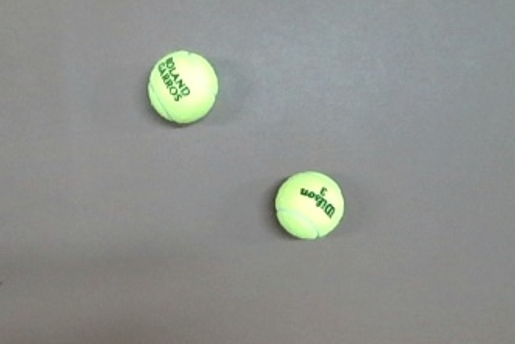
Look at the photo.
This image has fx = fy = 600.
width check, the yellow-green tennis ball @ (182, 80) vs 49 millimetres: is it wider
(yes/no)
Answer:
yes
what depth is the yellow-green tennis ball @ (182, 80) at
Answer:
566 millimetres
